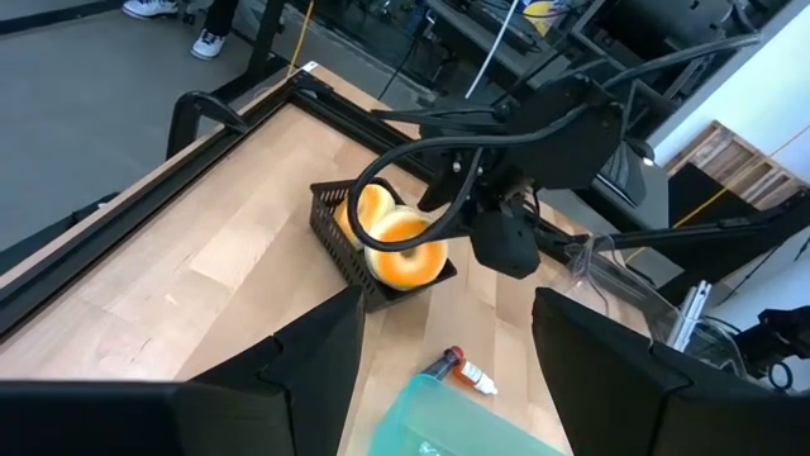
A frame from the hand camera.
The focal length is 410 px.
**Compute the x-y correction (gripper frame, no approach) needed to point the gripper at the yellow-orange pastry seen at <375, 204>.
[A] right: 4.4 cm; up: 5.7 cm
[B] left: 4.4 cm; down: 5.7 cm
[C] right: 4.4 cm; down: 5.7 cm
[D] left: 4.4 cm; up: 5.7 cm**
[B] left: 4.4 cm; down: 5.7 cm

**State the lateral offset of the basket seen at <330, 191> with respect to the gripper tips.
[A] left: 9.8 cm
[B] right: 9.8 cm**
[A] left: 9.8 cm

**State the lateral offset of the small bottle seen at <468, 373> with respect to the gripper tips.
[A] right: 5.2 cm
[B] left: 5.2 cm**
[A] right: 5.2 cm

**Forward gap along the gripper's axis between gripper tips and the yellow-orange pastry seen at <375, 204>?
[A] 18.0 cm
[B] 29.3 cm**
[B] 29.3 cm

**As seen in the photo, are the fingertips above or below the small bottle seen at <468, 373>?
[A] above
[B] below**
[A] above

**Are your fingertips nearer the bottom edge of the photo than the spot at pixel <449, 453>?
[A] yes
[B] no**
[B] no

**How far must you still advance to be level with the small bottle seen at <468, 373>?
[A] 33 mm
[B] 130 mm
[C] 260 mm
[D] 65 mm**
[C] 260 mm

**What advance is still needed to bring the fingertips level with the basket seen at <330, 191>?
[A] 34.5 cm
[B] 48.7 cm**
[A] 34.5 cm

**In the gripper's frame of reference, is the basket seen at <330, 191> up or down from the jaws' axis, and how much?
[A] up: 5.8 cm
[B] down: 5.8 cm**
[B] down: 5.8 cm

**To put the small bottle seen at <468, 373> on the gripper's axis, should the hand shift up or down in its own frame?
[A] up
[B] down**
[B] down

